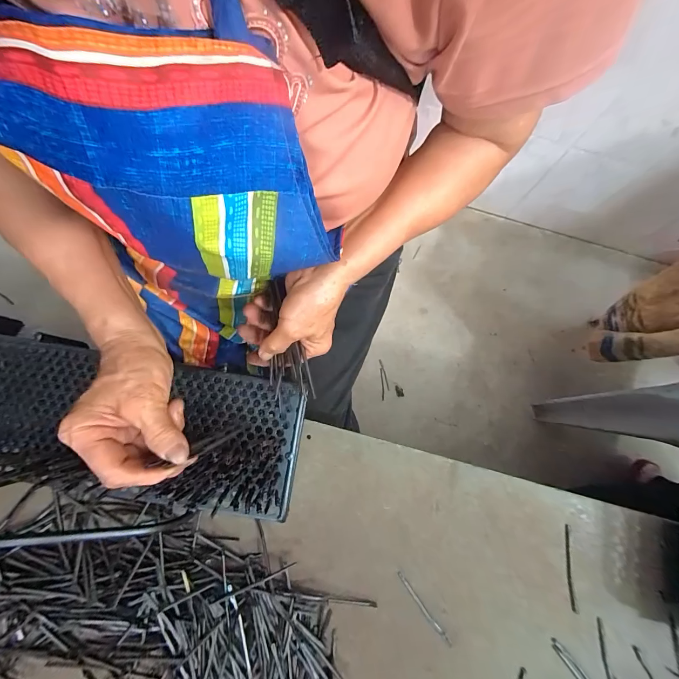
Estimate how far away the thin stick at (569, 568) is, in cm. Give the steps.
Endpoints: (565, 524), (573, 613)
Actual size ≈ 11.2 cm
Size in pixels = √((573 - 565)² + (613 - 524)²) = 89 px
Focal length ≈ 310 px
Distance = focal length · actual size / size in pixels = 310 · 11.2 / 89 = 39.0 cm
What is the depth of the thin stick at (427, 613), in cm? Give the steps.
Endpoints: (397, 572), (450, 646)
Actual size ≈ 10.9 cm
Size in pixels = √((450 - 397)² + (646 - 572)²) = 91 px
Distance = focal length · actual size / size in pixels = 310 · 10.9 / 91 = 37.1 cm
